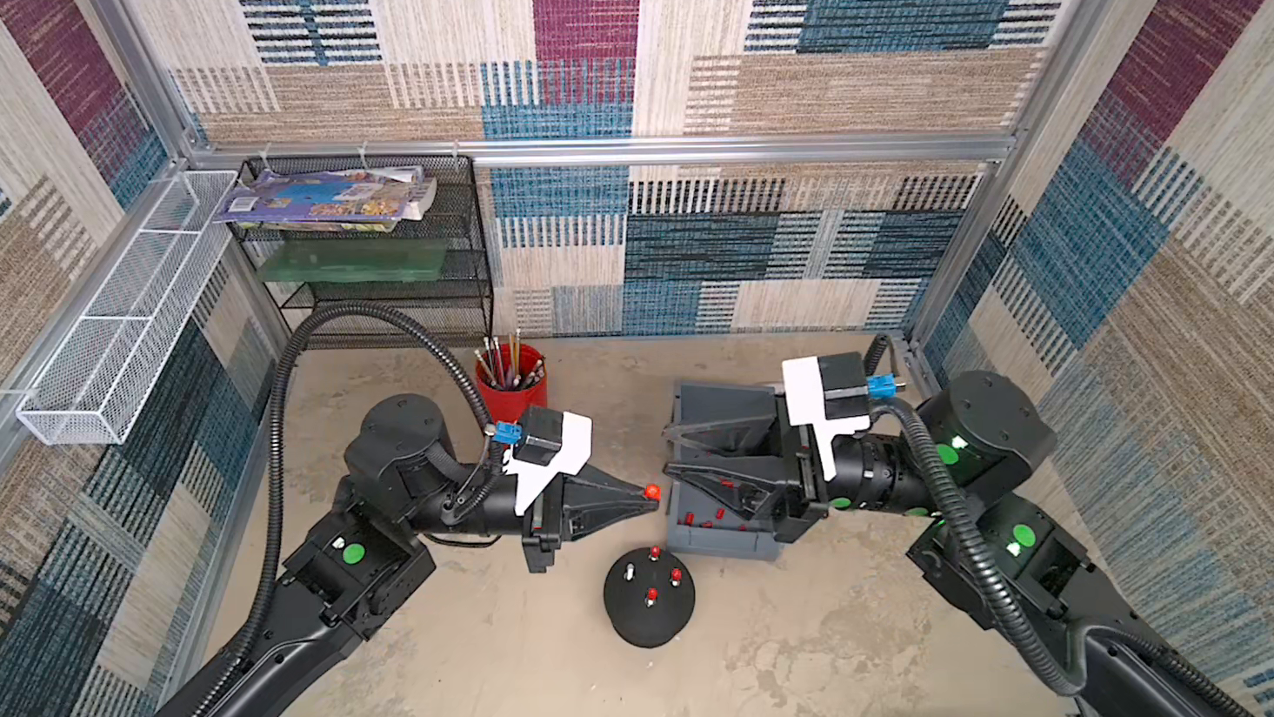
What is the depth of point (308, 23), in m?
0.826
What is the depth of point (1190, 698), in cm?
40.1
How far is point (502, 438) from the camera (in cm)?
43.8
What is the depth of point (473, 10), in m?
0.815
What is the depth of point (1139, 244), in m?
0.774
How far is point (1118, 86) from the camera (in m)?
0.798
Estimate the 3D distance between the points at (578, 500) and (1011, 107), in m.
0.905
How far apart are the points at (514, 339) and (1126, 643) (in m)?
0.782
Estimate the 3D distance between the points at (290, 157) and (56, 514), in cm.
54.3
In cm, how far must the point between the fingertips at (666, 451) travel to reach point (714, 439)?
4.7
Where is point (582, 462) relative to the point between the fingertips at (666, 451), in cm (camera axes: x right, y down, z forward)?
-6.1, 0.5, -3.0
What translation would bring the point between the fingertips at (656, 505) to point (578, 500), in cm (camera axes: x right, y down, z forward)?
-6.1, -0.8, -2.9
